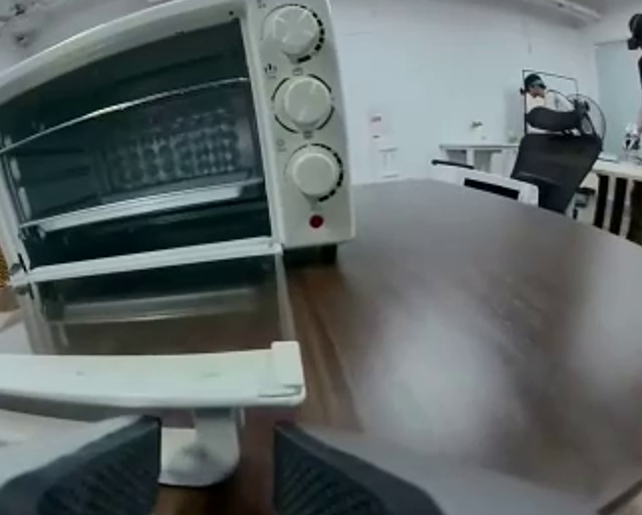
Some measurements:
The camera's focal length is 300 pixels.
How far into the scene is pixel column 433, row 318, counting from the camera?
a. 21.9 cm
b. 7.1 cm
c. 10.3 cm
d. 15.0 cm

a

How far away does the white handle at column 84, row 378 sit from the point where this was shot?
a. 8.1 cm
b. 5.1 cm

a

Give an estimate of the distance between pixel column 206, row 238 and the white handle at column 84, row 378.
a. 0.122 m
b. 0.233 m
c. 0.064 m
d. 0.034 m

b

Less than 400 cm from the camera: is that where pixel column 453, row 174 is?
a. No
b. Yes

b

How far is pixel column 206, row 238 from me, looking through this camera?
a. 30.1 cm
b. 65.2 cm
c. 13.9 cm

a

